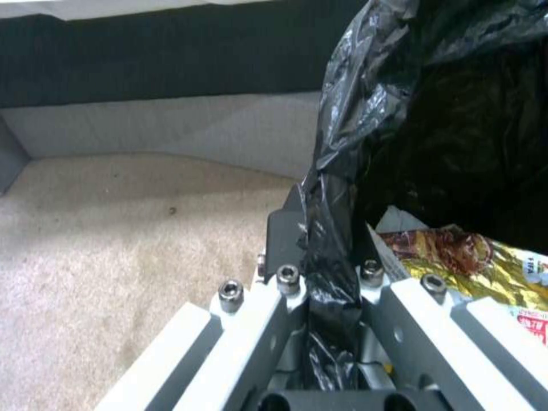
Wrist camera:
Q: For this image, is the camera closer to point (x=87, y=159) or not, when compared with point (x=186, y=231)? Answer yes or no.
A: no
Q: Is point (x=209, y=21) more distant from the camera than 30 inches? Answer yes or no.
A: no
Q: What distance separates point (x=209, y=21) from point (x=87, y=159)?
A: around 20.0 inches
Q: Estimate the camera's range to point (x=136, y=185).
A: around 26.2 inches
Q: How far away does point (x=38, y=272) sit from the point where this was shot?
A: around 21.3 inches
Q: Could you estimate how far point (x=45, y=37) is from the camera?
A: around 16.9 inches
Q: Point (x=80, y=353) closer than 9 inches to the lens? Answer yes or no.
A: no
